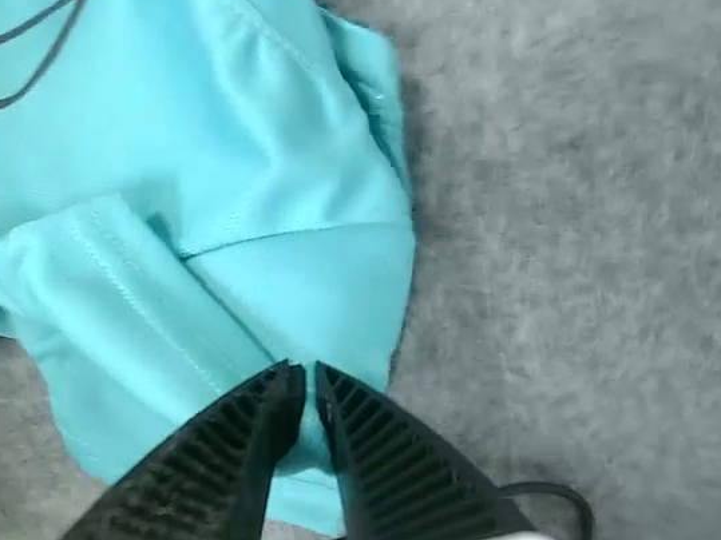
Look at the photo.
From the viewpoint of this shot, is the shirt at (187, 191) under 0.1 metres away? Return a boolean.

False

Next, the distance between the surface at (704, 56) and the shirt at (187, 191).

Approx. 0.171 metres.

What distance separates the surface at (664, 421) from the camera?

Approx. 0.211 metres.

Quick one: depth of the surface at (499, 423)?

Approx. 0.215 metres.

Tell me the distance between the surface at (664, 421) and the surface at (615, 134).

Approx. 0.098 metres.

